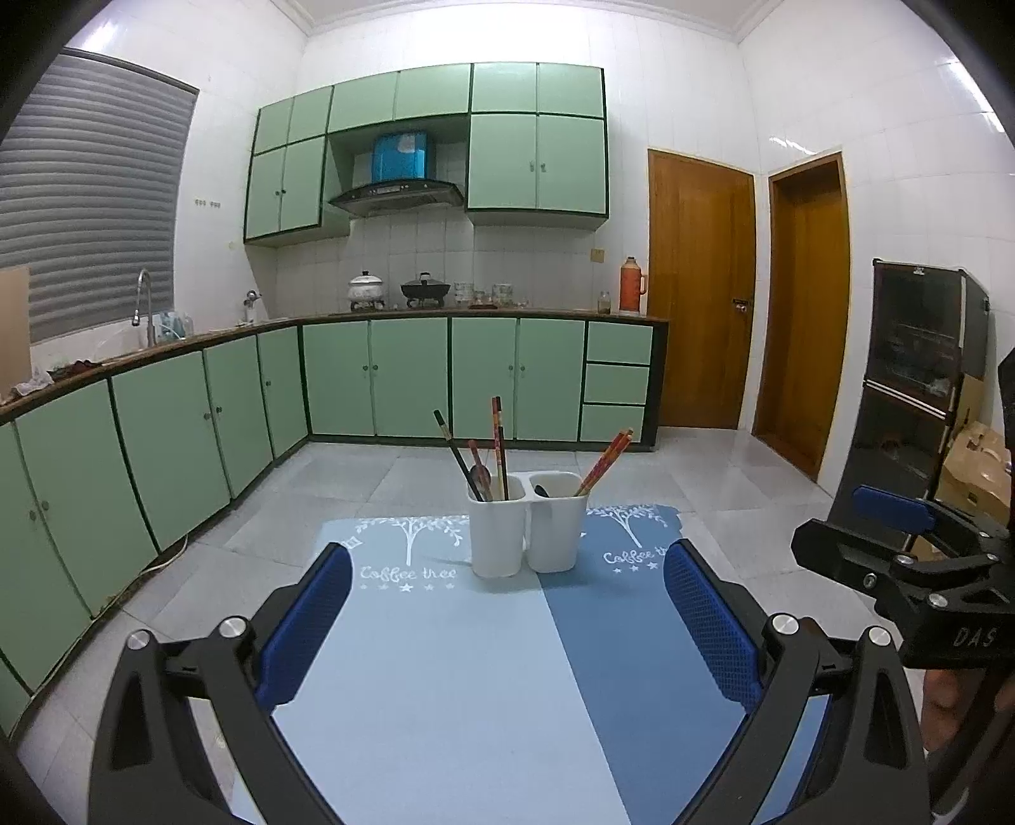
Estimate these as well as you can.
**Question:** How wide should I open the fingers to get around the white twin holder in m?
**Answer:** Measured across, the white twin holder comes to 0.141 meters.

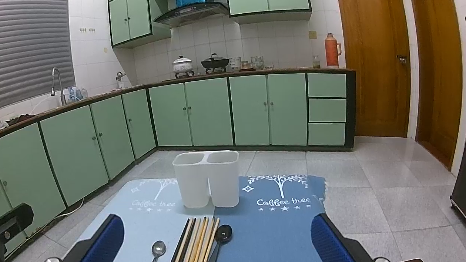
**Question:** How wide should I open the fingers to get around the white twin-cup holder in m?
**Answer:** Measured across, the white twin-cup holder comes to 0.143 meters.

